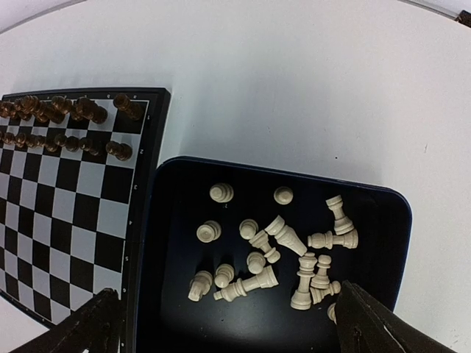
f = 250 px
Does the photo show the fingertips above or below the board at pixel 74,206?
The fingertips appear below the board at pixel 74,206 in the photo.
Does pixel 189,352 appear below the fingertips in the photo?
Yes.
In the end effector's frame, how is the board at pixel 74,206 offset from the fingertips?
Move the gripper 151 millimeters to the left, 34 millimeters down and 122 millimeters forward.
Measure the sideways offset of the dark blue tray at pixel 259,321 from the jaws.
I'd say 27 millimeters to the right.
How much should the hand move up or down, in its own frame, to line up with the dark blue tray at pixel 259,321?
It's 117 millimeters down.
